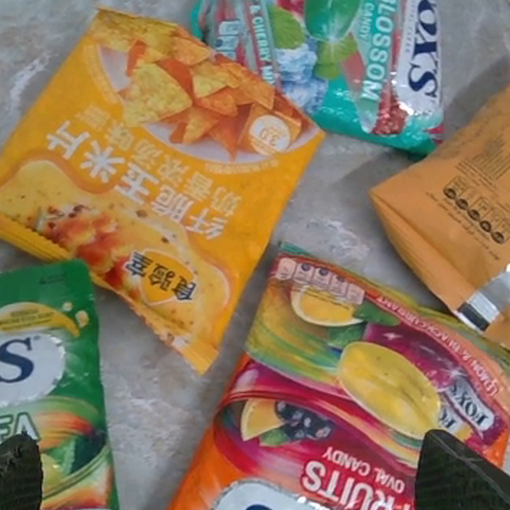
**Question:** To move the view from the yellow chip packet at (154, 164) over to the teal packet at (333, 20), should the frame pan right or left?
**Answer:** right

**Question:** Starting your eye at the yellow chip packet at (154, 164) in the image and moving it to the teal packet at (333, 20), does your gaze move left or right?
**Answer:** right

